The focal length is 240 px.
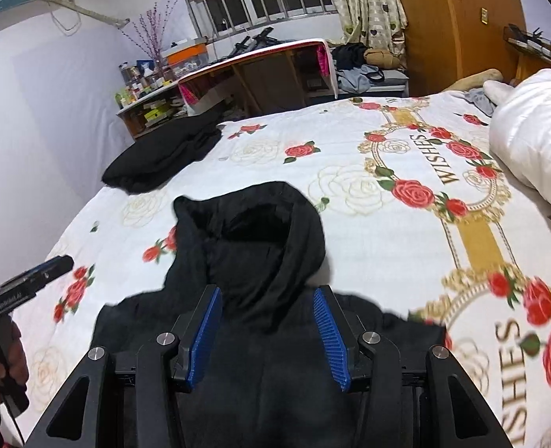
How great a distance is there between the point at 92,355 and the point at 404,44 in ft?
6.425

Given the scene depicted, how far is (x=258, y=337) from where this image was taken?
28.4cm

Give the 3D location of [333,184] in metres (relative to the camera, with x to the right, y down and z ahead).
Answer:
(0.132, -0.089, 0.535)

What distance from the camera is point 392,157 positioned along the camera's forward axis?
56.9cm

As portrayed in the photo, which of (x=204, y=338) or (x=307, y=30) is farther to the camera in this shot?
(x=307, y=30)

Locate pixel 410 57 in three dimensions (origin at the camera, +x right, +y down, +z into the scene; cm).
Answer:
(93.9, -115.0, 118.8)

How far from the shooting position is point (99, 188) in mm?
1338

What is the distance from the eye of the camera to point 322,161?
0.625m

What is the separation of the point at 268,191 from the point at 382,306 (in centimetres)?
29.5

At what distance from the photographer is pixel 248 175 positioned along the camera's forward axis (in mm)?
653

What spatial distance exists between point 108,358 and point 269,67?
1780 millimetres

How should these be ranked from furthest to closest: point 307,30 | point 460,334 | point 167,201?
point 307,30 → point 167,201 → point 460,334

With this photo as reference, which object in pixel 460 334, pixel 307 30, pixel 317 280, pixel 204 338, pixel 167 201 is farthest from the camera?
pixel 307 30

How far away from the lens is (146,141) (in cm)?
81.7

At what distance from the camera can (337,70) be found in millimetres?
1255

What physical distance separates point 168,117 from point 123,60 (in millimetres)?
784

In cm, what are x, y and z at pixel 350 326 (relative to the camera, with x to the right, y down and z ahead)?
(2.9, 3.9, 8.3)

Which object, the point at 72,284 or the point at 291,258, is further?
the point at 72,284

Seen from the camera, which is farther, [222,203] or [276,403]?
[222,203]

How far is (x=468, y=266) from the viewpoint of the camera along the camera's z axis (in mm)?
304

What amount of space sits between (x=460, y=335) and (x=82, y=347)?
2.225 feet

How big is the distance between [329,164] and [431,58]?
1.136 metres

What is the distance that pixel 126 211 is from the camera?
678 millimetres
